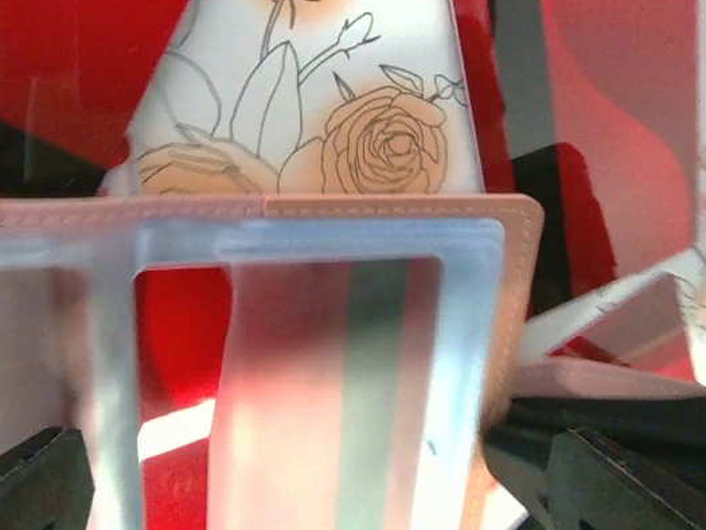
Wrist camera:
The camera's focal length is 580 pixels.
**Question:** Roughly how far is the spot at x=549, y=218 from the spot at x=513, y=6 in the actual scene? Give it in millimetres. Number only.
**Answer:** 45

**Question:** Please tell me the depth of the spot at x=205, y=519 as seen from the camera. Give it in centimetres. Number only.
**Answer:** 11.3

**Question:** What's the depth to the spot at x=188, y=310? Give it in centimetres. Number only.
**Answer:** 9.6

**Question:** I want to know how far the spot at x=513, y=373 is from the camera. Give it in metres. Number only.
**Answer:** 0.134

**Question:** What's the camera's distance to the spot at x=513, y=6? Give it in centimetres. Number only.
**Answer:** 10.9

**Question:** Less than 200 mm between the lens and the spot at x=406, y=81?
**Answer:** Yes.

